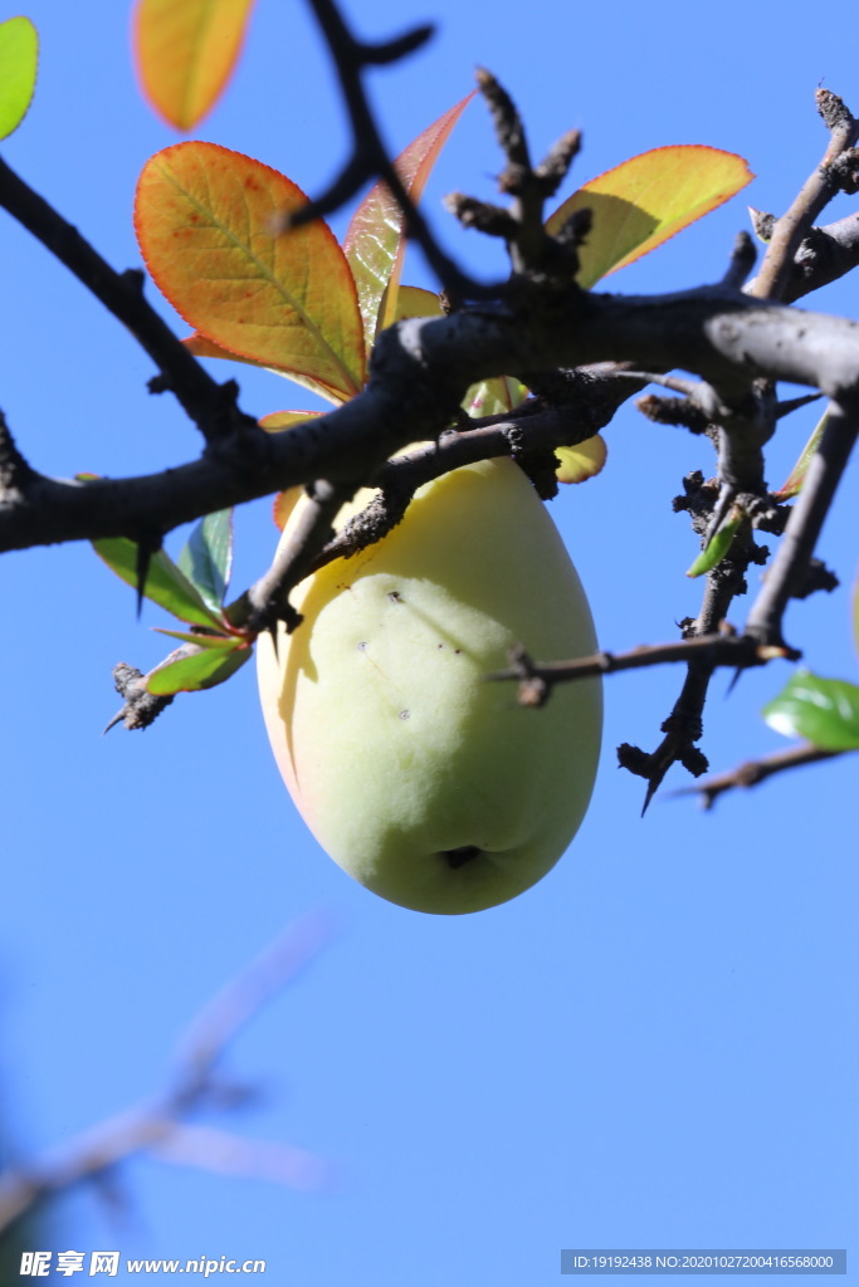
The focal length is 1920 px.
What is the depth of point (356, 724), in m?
0.32
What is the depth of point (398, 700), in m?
0.31
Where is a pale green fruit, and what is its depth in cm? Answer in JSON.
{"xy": [433, 703], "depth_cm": 31.2}
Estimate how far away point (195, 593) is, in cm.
31.2
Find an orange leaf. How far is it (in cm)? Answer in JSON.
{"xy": [386, 226], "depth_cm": 34.5}
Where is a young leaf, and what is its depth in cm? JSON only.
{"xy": [250, 264], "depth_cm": 32.1}
